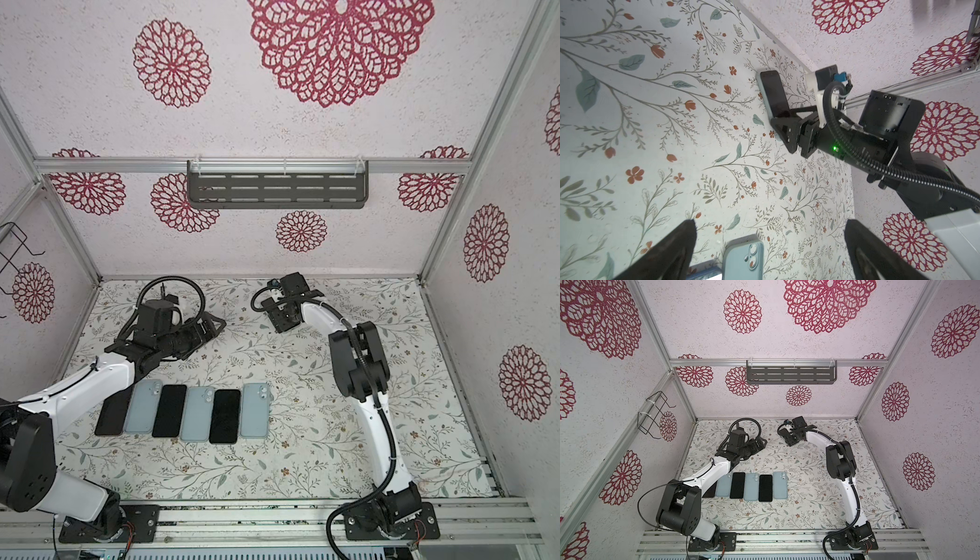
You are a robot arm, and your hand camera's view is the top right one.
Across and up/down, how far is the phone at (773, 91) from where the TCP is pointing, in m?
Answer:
Right by 0.010 m; up by 0.017 m
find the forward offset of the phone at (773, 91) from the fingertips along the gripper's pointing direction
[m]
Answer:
0.303 m
